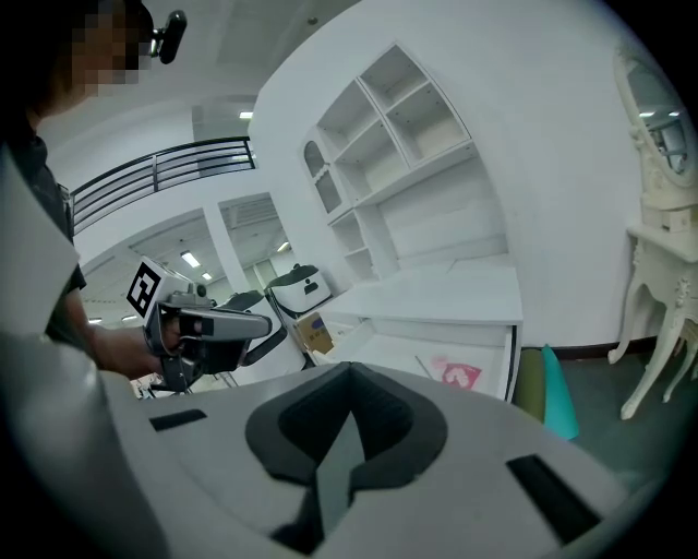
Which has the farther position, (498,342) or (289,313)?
(289,313)

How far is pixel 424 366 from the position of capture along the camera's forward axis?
460 mm

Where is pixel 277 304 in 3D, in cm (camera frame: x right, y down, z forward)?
(-75.7, 23.7, 161.6)

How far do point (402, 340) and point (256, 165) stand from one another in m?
3.290

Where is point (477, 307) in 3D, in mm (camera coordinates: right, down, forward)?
(372, 77, 413)

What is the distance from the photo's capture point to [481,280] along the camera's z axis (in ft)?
1.762

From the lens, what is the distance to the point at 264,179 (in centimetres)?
214.1

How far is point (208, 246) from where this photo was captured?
2.991 metres

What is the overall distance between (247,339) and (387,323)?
23.61 inches

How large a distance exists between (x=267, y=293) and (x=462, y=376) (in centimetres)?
182.3

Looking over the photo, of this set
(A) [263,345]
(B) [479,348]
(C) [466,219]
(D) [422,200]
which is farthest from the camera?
(A) [263,345]

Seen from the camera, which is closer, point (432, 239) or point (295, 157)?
point (432, 239)

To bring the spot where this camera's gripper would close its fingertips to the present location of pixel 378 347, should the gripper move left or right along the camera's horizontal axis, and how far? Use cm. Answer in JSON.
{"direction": "right", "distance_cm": 12.4}

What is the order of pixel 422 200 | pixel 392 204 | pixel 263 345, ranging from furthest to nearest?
1. pixel 263 345
2. pixel 392 204
3. pixel 422 200

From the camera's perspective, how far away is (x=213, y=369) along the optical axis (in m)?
0.169

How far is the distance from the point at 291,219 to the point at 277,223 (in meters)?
2.178

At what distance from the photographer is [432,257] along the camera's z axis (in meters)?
0.971

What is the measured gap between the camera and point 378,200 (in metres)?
0.999

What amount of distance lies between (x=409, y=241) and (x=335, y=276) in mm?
984

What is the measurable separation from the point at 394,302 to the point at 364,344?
22.6 cm

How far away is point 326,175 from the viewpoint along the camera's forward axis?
0.970m

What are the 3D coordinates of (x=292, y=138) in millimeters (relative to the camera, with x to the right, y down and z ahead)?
(-612, -1516, 1368)

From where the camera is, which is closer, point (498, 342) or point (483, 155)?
point (498, 342)

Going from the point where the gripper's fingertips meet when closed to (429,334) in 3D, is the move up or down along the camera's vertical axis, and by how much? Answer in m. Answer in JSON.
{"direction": "down", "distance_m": 0.141}

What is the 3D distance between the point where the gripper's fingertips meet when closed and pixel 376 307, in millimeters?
635

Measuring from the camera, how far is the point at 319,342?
1.298 metres

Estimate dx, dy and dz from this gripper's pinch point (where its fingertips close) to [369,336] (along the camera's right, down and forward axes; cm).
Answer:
(9.2, 20.2, 62.4)
